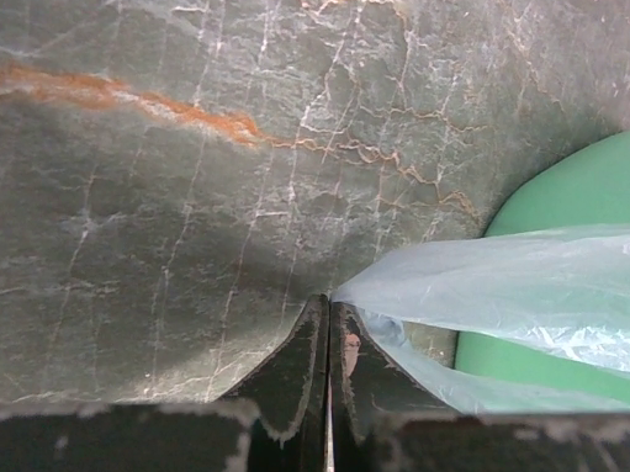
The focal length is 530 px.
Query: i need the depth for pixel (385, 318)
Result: approximately 6.6 in
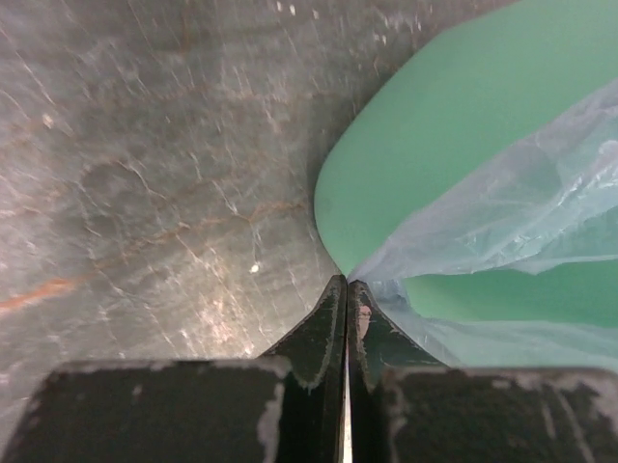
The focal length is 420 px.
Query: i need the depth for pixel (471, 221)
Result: approximately 6.3 in
